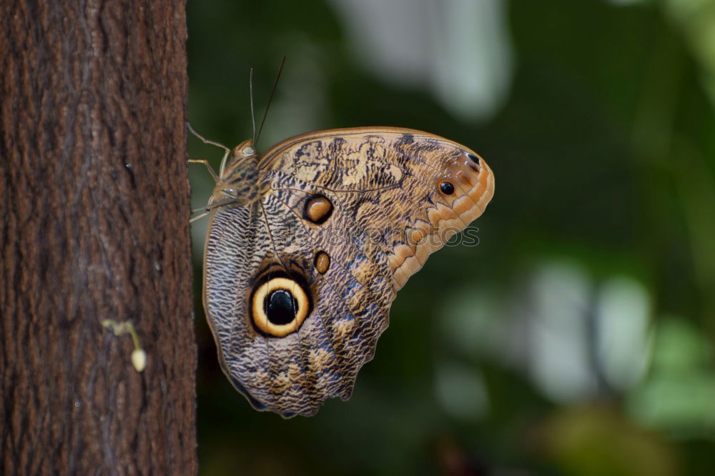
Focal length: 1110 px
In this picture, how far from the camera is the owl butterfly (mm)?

277 mm.

